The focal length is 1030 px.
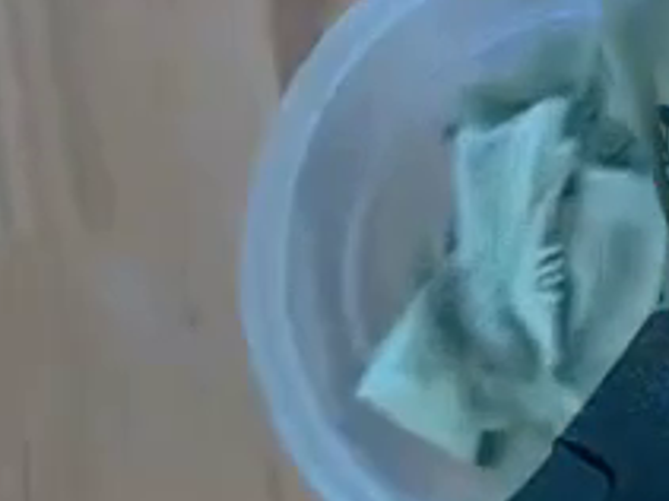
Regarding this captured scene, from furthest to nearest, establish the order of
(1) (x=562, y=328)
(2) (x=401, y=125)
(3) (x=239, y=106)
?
(3) (x=239, y=106) → (2) (x=401, y=125) → (1) (x=562, y=328)

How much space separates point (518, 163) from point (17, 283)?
168 mm

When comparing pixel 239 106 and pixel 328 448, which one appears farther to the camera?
pixel 239 106

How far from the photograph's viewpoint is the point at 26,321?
28.7 centimetres

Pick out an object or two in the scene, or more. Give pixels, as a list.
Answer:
- clear plastic cup (324, 242)

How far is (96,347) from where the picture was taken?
279mm

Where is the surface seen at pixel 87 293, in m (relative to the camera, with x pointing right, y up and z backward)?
(-0.058, -0.010, -0.281)

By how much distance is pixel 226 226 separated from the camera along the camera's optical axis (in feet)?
0.881

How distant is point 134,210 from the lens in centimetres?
27.9

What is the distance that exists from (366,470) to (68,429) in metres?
0.132

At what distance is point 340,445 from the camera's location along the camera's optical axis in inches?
6.58

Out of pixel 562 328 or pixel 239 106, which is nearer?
pixel 562 328

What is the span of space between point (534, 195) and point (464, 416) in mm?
37

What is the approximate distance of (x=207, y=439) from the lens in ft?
0.868

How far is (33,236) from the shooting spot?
28.9cm

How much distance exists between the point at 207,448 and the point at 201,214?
0.057 metres

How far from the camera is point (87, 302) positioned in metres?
0.281

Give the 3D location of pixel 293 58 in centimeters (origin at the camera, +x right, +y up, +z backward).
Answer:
(-0.9, 4.8, -26.7)
